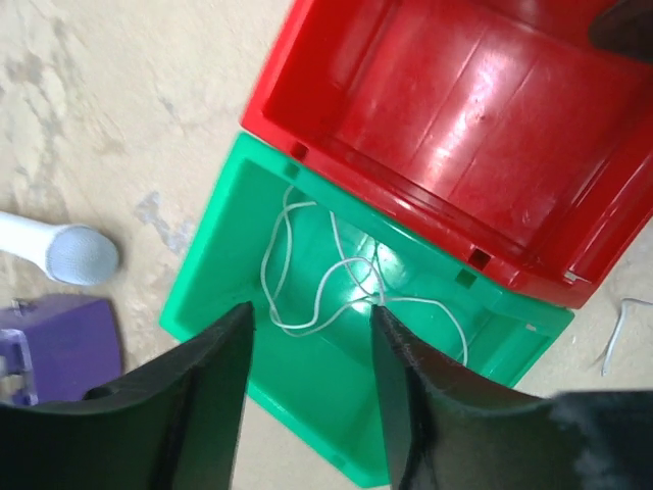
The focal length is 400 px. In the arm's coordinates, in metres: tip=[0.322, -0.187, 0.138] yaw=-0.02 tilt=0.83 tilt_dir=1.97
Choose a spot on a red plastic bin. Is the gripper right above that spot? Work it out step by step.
Red plastic bin: at (474, 119)
Where the gripper would land: (389, 270)
Error right in the image ~ 0.048 m
Error up in the image ~ 0.088 m
Image right, in the arm's axes = (cos(yaw), sin(yaw)) = (cos(-0.02), sin(-0.02)) = (1.000, -0.020)
Image up, in the arm's axes = (-sin(yaw), cos(yaw)) = (0.020, 1.000)
Move = error right * image right + error up * image up = 0.048 * (1.000, -0.020) + 0.088 * (0.020, 1.000) = (0.050, 0.087) m
Target = tip + move = (0.322, -0.187) + (0.050, 0.087) = (0.372, -0.100) m
Length of the move = sqrt(0.050**2 + 0.087**2) = 0.100 m
Lined up (within 0.02 m)? 0.100 >= 0.02, so no
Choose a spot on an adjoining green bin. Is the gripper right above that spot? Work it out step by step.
Adjoining green bin: at (313, 382)
Where the gripper would land: (389, 270)
Error right in the image ~ -0.036 m
Error up in the image ~ -0.066 m
Image right, in the arm's axes = (cos(yaw), sin(yaw)) = (cos(-0.02), sin(-0.02)) = (1.000, -0.020)
Image up, in the arm's axes = (-sin(yaw), cos(yaw)) = (0.020, 1.000)
Move = error right * image right + error up * image up = -0.036 * (1.000, -0.020) + (-0.066) * (0.020, 1.000) = (-0.037, -0.065) m
Target = tip + move = (0.322, -0.187) + (-0.037, -0.065) = (0.285, -0.252) m
Length of the move = sqrt((-0.037)**2 + (-0.065)**2) = 0.075 m
Lined up (within 0.02 m)? 0.075 >= 0.02, so no
